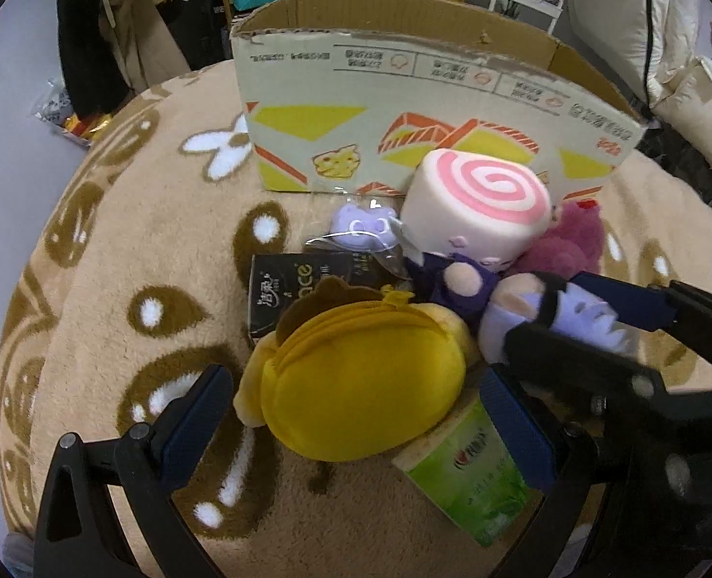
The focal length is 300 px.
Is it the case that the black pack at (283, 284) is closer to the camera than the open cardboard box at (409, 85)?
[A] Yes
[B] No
B
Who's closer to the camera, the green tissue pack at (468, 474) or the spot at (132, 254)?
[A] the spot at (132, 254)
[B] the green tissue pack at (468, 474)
B
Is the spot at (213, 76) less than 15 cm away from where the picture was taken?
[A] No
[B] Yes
A
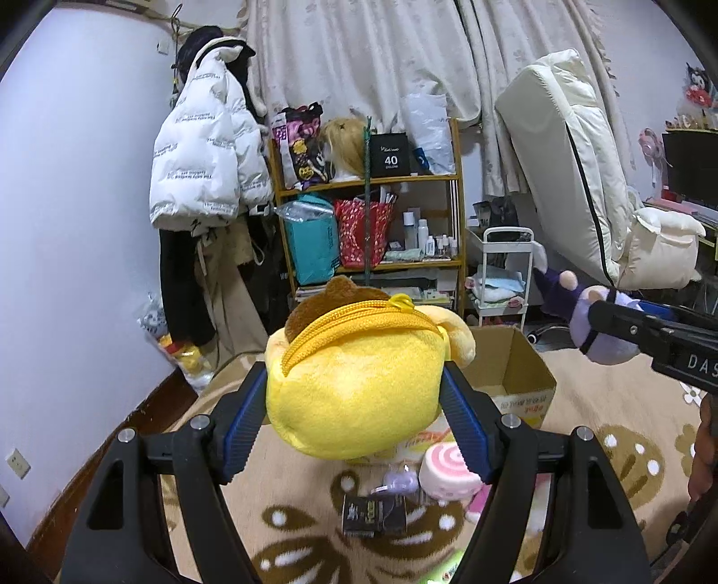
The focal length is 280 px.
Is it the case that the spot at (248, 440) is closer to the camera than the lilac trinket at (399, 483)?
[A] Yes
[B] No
A
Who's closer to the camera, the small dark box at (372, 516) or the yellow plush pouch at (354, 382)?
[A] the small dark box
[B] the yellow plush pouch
B
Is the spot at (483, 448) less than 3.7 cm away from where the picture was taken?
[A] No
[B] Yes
A
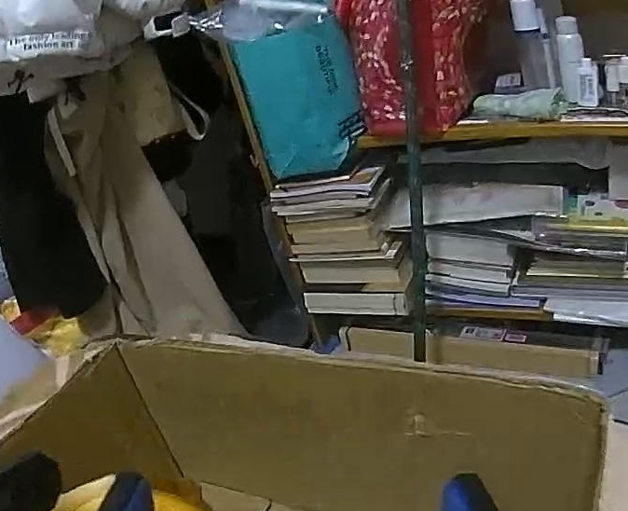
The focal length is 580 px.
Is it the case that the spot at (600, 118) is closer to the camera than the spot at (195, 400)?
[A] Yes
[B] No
B
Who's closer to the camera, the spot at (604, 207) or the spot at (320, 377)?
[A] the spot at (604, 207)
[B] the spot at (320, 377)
B
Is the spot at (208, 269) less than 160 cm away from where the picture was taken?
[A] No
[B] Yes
B
